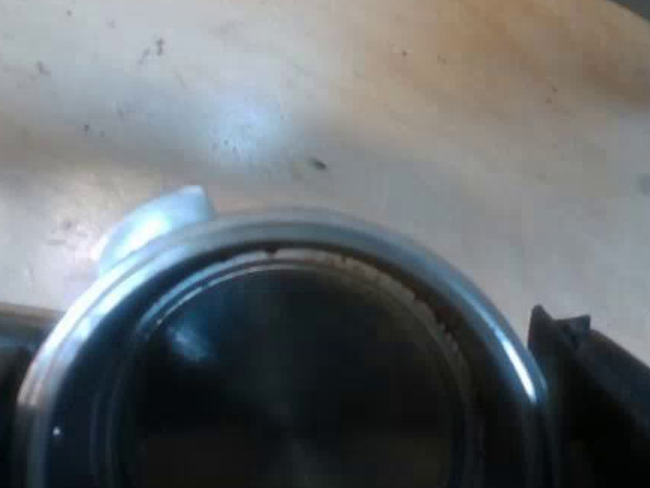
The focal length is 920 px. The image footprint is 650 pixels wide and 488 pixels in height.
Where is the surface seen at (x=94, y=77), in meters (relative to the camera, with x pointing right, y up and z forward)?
(-0.061, 0.044, 0.240)

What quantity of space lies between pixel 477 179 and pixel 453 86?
0.082 feet

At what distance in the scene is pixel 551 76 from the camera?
0.24 meters

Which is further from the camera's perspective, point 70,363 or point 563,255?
point 563,255

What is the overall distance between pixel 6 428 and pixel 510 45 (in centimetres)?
17.7

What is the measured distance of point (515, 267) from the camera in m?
0.24

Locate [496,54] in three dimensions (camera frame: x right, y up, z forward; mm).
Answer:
(44, 48, 235)

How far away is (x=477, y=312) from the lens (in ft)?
0.33

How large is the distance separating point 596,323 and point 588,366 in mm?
155

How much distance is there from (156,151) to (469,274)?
89 mm

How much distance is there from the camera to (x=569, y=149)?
0.24 m

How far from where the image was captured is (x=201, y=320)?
107 millimetres

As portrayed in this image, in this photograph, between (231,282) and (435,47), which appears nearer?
(231,282)

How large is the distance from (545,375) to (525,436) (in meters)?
0.01

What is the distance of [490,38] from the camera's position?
23.5cm

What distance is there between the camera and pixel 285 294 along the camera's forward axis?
0.11 meters

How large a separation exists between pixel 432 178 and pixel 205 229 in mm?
149

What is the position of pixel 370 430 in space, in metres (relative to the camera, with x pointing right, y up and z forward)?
(0.005, -0.022, 0.108)

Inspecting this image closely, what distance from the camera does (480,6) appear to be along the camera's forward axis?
23.3cm

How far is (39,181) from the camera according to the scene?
0.24 meters
